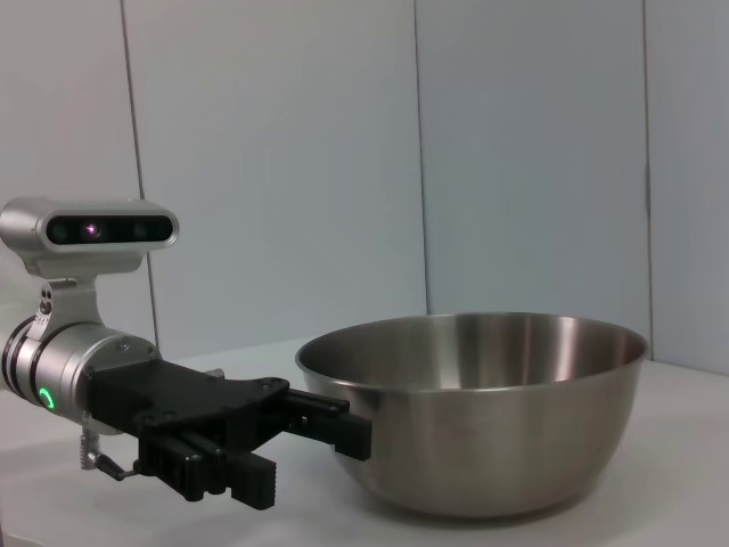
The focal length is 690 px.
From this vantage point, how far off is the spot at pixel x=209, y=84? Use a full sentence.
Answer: The depth at the spot at pixel x=209, y=84 is 86.1 cm.
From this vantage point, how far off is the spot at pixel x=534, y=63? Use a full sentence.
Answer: The depth at the spot at pixel x=534, y=63 is 83.3 cm.
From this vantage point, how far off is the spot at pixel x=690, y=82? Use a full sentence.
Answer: The depth at the spot at pixel x=690, y=82 is 66.2 cm.
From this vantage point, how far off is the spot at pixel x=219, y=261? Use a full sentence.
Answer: The depth at the spot at pixel x=219, y=261 is 88.9 cm.
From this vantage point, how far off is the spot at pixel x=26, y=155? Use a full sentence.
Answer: The depth at the spot at pixel x=26, y=155 is 76.7 cm.
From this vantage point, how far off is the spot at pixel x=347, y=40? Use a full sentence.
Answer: The depth at the spot at pixel x=347, y=40 is 95.5 cm.
